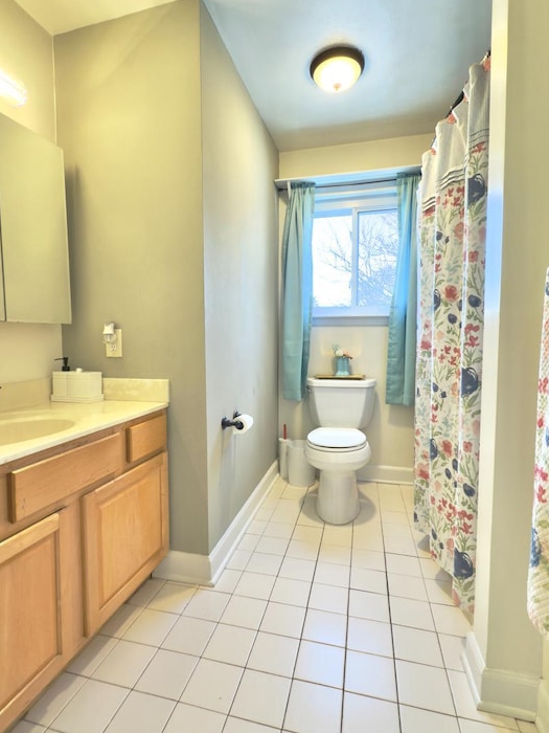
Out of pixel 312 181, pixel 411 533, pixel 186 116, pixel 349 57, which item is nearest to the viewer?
pixel 186 116

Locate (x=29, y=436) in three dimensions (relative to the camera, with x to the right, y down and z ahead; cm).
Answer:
(-88, 25, 127)

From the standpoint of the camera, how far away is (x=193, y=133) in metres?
1.42

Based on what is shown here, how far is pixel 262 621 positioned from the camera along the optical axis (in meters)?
1.38

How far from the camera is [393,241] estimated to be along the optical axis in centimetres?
262

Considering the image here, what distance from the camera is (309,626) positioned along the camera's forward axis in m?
1.37

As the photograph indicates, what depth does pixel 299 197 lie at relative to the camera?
2.58 meters

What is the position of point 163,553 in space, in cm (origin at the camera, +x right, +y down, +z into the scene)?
(-48, 80, 156)

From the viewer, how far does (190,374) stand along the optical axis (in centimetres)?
151

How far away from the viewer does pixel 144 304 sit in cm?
154

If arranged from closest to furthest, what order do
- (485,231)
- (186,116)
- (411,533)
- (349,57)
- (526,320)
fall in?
(526,320), (485,231), (186,116), (349,57), (411,533)

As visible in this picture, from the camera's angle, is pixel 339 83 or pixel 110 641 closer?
pixel 110 641

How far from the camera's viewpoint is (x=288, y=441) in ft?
8.92

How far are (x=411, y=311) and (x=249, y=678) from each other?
214 cm

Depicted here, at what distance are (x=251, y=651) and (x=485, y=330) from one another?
51.6 inches

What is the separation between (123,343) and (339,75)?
1.68m

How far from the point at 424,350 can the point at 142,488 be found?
145cm

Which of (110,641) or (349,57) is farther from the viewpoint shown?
(349,57)

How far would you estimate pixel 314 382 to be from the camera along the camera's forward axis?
252cm

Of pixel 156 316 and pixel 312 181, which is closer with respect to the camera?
pixel 156 316

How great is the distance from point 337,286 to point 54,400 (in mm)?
2017

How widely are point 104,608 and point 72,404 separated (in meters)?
0.78

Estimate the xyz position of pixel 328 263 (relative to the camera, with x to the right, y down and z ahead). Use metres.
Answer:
(0.41, -0.80, 2.75)
